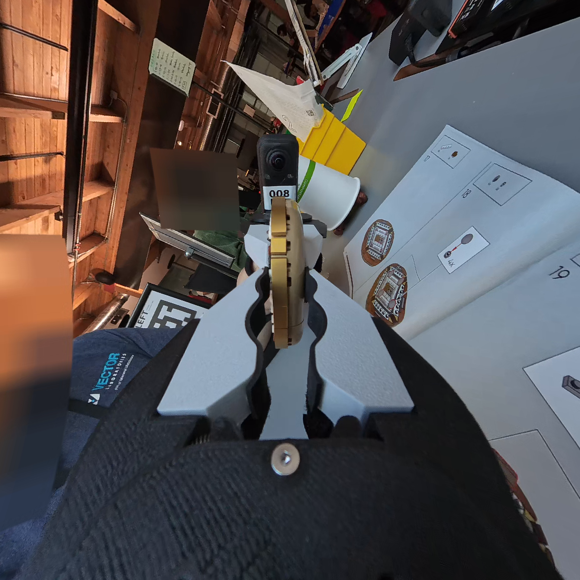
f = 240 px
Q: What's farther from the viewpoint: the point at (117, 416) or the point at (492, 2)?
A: the point at (492, 2)
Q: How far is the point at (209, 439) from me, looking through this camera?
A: 5.8 centimetres
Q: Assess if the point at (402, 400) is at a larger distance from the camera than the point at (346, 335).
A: no
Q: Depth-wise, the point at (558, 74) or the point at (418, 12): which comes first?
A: the point at (558, 74)
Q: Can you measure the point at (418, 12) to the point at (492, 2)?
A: 10.3 centimetres
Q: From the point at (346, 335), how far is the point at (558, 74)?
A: 24.1 centimetres
